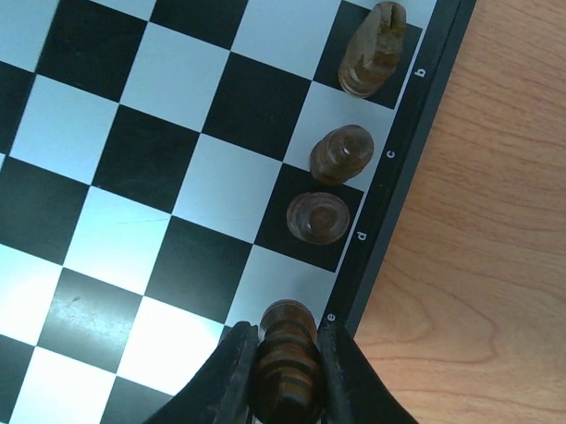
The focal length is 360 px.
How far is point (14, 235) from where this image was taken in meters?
0.133

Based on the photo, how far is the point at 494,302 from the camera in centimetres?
14.9

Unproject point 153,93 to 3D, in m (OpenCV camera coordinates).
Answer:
(-0.047, -0.043, 0.132)

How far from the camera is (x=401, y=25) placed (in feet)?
0.310

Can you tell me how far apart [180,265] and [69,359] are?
0.055m

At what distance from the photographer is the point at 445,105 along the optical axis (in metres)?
0.148

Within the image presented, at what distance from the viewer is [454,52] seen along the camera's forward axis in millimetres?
132

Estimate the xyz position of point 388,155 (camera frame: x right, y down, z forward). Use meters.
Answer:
(0.039, -0.021, 0.132)

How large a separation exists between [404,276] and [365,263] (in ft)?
0.089

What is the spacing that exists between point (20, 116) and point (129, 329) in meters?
0.087

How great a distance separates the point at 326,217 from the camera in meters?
0.084

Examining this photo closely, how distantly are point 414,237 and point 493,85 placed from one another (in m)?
0.071

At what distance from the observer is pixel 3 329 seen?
0.437 feet

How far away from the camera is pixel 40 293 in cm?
13.3

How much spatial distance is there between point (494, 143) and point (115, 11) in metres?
0.156

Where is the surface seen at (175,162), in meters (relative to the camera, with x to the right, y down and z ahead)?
(-0.039, -0.018, 0.132)

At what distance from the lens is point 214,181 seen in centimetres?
13.2

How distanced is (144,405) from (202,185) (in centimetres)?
8.5
